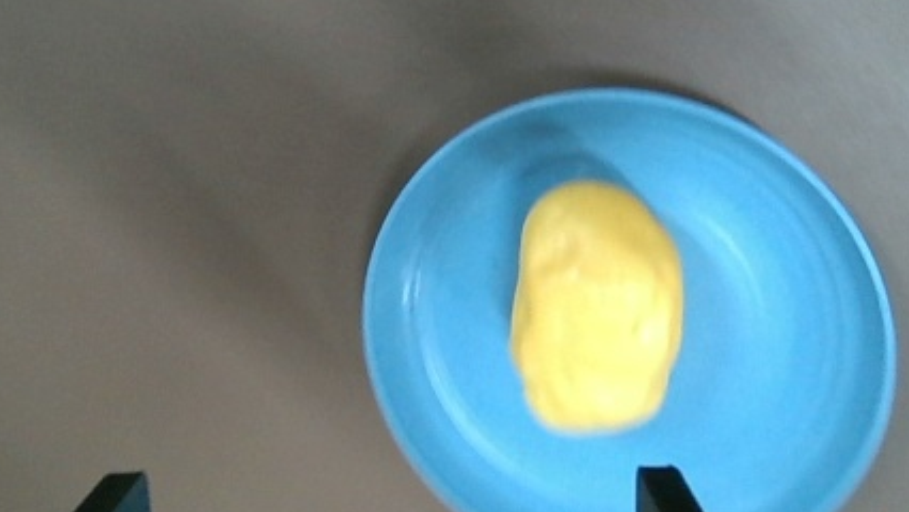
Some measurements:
left or right: which way does the lumpy yellow potato seen at <598, 314> go to reach the light-blue plate seen at <773, 417>?
right
Is the lumpy yellow potato seen at <598, 314> slimmer than 12 centimeters? True or false?
true
Which direction on screen, down or up, brings the lumpy yellow potato seen at <598, 314> to the light-blue plate seen at <773, 417>?
down
